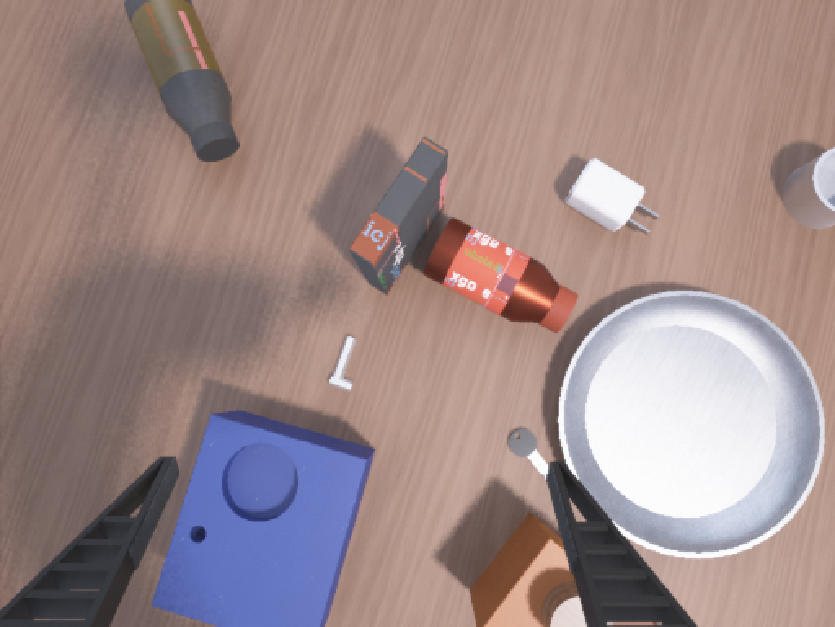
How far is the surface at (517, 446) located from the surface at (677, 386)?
11.6 centimeters
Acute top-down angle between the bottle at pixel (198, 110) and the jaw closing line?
65°
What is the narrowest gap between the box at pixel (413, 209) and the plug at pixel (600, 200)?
8.6 centimeters
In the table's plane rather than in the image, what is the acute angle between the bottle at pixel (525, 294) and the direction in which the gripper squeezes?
27°
